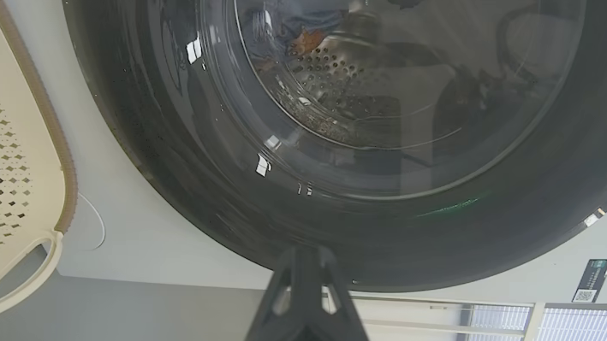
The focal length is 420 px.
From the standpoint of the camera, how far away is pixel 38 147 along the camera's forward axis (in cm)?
43.4

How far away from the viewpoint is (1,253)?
393 millimetres

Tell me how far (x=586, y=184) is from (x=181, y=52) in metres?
0.350

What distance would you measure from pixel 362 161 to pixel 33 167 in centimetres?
34.0

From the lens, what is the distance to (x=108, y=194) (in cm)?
47.8

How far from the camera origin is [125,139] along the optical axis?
38.5cm

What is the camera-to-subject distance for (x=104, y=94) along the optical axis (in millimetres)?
366

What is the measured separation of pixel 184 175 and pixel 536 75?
0.311 metres

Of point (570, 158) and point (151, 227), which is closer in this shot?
point (570, 158)

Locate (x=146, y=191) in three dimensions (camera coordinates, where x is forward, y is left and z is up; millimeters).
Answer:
(465, 172, -24)

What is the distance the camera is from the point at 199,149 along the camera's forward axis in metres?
0.385

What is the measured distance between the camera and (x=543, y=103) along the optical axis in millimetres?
326

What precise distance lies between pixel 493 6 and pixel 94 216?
472 millimetres

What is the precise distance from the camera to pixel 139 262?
0.532 metres

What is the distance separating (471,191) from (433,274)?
0.087 m

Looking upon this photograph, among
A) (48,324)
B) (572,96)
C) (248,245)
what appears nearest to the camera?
(572,96)

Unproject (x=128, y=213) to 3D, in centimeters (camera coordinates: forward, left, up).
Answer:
(48.8, 20.2, -5.1)

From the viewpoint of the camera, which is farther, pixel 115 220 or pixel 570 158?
pixel 115 220

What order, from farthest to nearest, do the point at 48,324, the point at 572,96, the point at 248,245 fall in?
the point at 48,324
the point at 248,245
the point at 572,96

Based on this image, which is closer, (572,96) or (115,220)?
(572,96)

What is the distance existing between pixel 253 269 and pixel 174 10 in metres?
0.299

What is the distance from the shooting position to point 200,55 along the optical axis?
1.204 feet

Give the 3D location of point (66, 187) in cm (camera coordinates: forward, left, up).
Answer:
(44.3, 24.9, -1.9)
